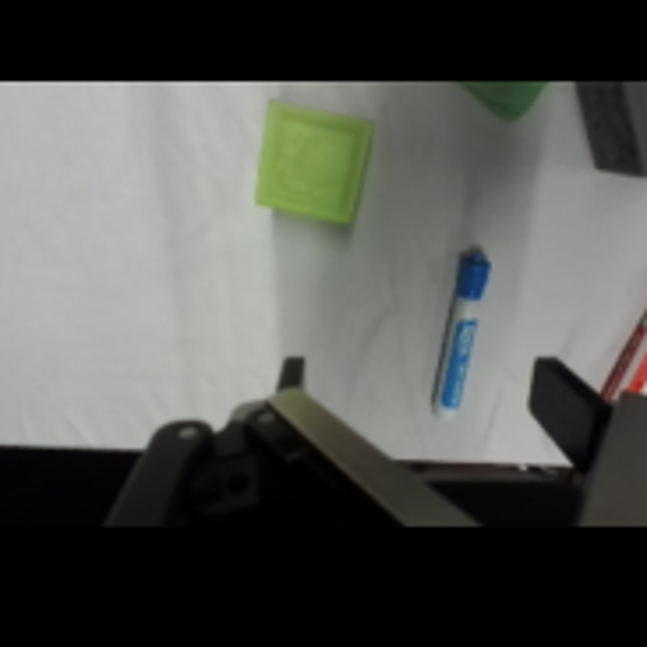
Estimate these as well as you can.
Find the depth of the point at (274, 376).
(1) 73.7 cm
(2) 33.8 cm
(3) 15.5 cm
2

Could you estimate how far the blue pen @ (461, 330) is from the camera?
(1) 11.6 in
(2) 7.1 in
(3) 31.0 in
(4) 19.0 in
1

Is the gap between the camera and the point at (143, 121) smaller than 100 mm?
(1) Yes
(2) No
2

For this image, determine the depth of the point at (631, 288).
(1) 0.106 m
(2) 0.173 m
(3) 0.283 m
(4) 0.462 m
3

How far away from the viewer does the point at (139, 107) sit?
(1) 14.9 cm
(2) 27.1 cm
2

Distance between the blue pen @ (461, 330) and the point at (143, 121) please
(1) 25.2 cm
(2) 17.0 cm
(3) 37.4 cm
1

